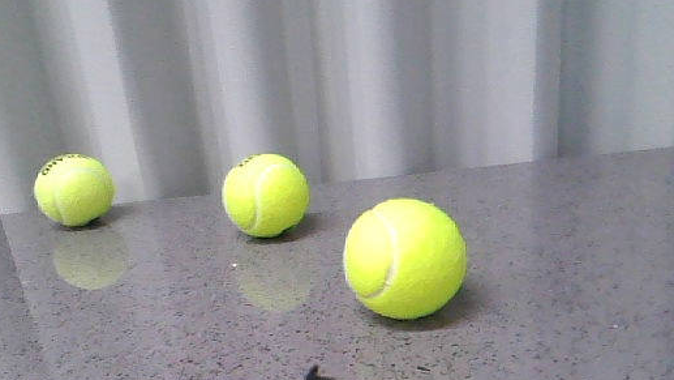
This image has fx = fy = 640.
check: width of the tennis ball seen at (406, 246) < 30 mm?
no
